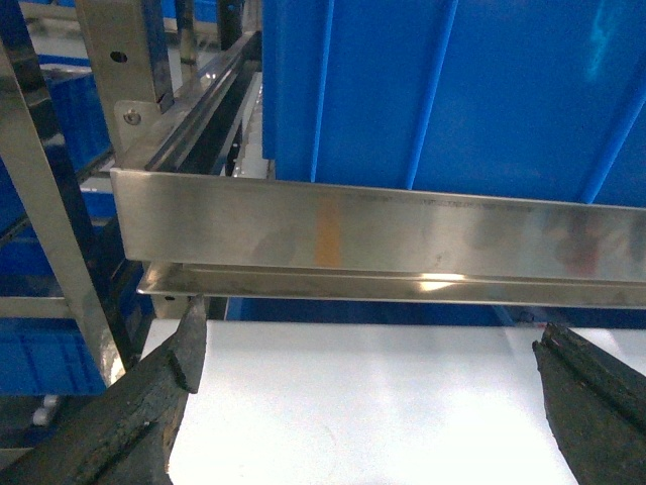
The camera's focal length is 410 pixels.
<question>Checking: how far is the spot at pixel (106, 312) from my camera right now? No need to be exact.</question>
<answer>~49 cm</answer>
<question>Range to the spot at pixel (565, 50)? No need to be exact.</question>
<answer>~24 cm</answer>
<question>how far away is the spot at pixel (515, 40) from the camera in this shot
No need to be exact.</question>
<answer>~24 cm</answer>
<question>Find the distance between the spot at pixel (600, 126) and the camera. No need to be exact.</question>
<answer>~27 cm</answer>
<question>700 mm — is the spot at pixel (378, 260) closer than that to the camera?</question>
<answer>Yes</answer>
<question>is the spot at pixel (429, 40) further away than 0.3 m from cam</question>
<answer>No</answer>
